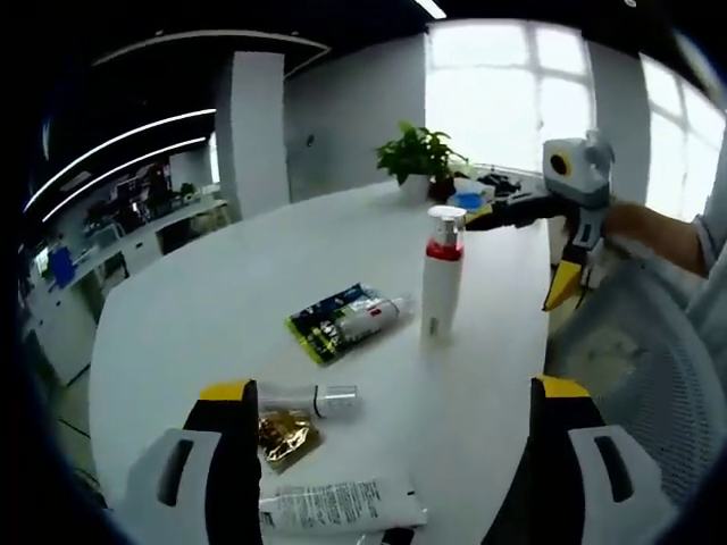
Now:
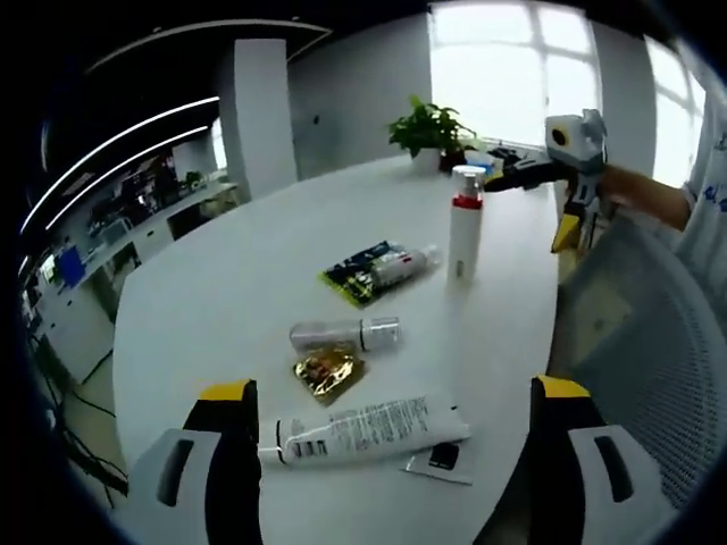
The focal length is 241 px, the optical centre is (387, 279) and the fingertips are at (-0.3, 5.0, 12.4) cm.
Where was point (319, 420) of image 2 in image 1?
[269, 490]
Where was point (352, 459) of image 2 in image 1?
[299, 532]
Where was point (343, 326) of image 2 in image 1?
[297, 393]
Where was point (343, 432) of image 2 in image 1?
[289, 507]
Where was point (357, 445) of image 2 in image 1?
[303, 522]
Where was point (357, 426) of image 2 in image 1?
[303, 504]
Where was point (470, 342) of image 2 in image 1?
[439, 414]
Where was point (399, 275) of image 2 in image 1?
[366, 330]
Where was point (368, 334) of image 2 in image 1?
[322, 404]
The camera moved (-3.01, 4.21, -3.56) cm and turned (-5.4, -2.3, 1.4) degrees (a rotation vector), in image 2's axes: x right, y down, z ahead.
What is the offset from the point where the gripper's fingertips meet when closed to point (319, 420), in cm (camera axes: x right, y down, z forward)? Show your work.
Match in image 1: (269, 490)
Lens distortion: too large to triangulate
Depth ≈ 16.7 cm
Right of the camera ≈ -5.6 cm
Down from the camera ≈ 11.6 cm
From the fingertips = (right, down, depth) - fingertips = (-5.6, 11.6, 16.7) - (-0.3, 5.0, 12.4) = (-5.3, 6.6, 4.3) cm
Between the fingers? no
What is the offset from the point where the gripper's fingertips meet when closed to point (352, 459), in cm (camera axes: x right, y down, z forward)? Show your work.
Match in image 1: (299, 532)
Lens distortion: too large to triangulate
Depth ≈ 14.9 cm
Right of the camera ≈ -2.8 cm
Down from the camera ≈ 14.2 cm
From the fingertips = (right, down, depth) - fingertips = (-2.8, 14.2, 14.9) - (-0.3, 5.0, 12.4) = (-2.5, 9.2, 2.5) cm
Between the fingers? no
